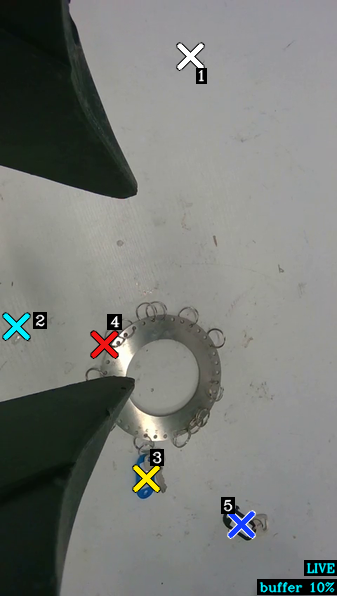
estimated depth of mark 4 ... 32.8 cm
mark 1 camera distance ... 34.0 cm
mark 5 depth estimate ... 37.2 cm
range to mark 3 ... 34.1 cm
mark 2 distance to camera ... 30.7 cm
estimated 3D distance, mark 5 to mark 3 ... 14.3 cm
